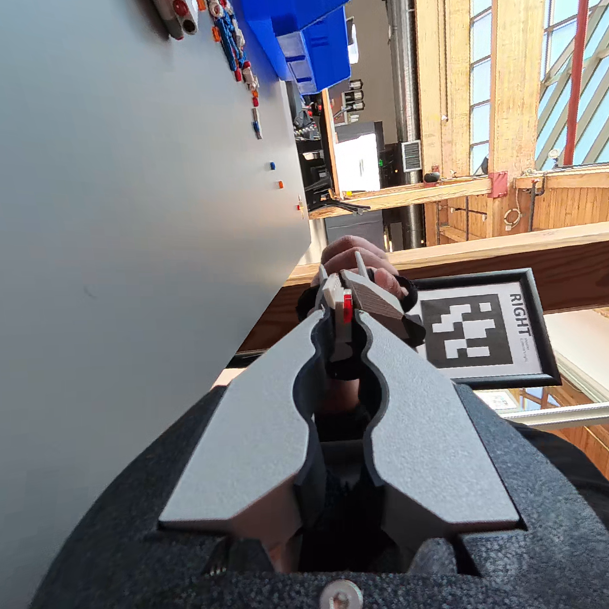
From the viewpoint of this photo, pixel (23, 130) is 11 centimeters away.
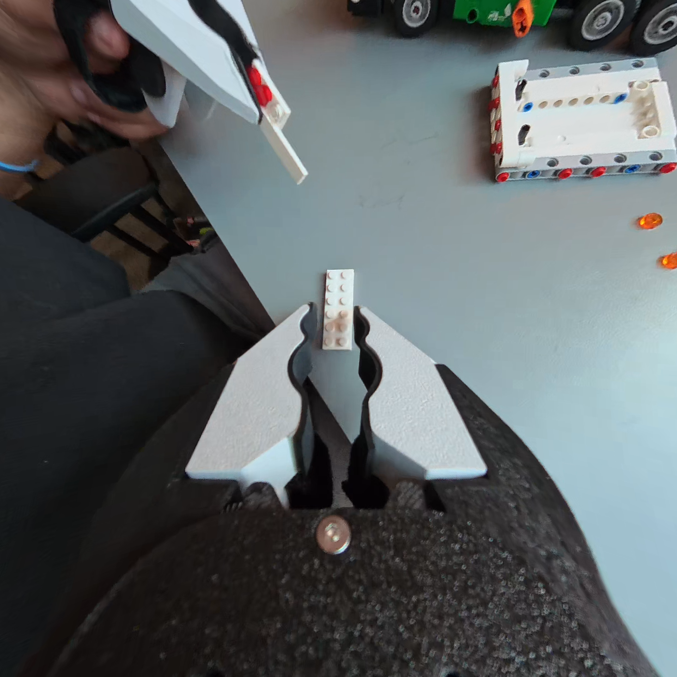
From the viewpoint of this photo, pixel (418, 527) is 5 centimeters away.
